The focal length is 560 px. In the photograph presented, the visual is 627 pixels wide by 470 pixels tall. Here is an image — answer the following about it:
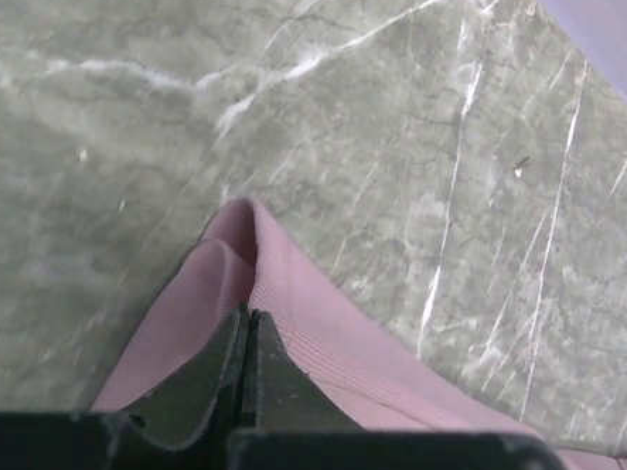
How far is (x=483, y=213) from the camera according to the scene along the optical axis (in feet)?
1.02

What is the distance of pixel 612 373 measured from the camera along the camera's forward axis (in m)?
0.42

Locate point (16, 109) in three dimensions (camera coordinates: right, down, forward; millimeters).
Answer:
(-94, -39, 169)

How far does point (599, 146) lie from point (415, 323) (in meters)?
0.20

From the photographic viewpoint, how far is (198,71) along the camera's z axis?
0.675 ft

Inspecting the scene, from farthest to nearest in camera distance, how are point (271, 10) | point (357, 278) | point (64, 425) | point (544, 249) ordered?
1. point (544, 249)
2. point (357, 278)
3. point (271, 10)
4. point (64, 425)

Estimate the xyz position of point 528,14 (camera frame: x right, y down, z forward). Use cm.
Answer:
(12.1, -12.4, 32.5)

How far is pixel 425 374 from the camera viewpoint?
0.938ft

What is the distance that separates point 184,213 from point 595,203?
0.975 ft

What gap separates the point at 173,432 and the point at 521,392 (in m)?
0.32

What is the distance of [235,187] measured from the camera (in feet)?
0.71

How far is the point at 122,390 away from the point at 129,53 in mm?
118

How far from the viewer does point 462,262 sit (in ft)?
1.00

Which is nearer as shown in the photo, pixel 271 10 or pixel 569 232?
pixel 271 10

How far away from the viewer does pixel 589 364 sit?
396 mm

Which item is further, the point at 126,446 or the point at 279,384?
the point at 279,384

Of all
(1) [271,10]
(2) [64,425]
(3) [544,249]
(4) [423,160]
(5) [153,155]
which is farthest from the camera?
(3) [544,249]

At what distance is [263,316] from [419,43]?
0.19 meters

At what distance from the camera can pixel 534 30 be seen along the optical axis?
329 mm

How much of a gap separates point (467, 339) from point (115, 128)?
21.9 cm

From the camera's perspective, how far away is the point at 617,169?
39.9 cm

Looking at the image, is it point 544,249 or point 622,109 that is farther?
point 622,109

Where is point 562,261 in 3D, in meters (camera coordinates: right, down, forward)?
(0.159, 0.017, 0.365)
